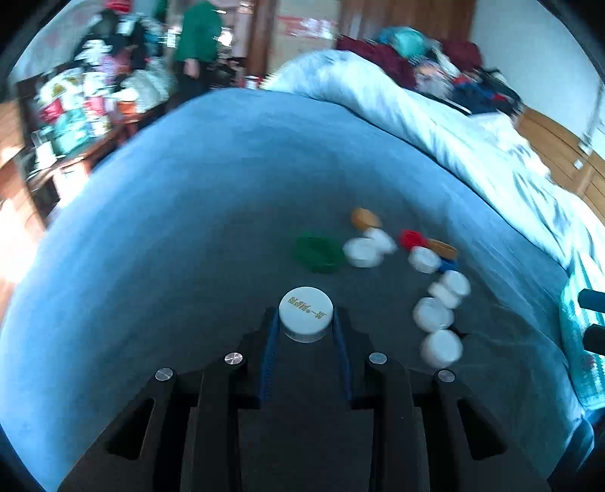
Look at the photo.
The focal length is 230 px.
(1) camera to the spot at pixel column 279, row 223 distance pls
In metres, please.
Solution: Depth: 0.234 metres.
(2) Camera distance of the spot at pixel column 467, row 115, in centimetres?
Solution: About 98.1 centimetres from the camera.
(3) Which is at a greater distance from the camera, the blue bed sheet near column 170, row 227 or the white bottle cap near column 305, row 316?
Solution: The blue bed sheet is the more distant one.
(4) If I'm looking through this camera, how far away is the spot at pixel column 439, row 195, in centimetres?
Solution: Maybe 37.8 centimetres.
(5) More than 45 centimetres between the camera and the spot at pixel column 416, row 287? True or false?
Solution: False.
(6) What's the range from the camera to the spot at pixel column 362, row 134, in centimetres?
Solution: The depth is 55.2 centimetres.
